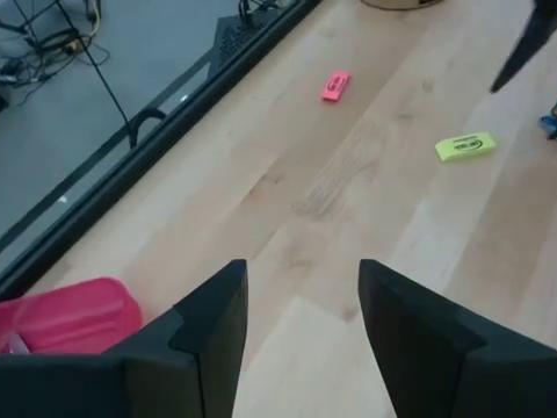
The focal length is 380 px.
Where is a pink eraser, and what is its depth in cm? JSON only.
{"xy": [339, 80], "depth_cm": 42.0}
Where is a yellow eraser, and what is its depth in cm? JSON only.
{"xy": [468, 145], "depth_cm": 34.4}
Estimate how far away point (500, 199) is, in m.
0.312
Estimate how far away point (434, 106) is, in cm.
38.4
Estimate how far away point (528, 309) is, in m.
0.261
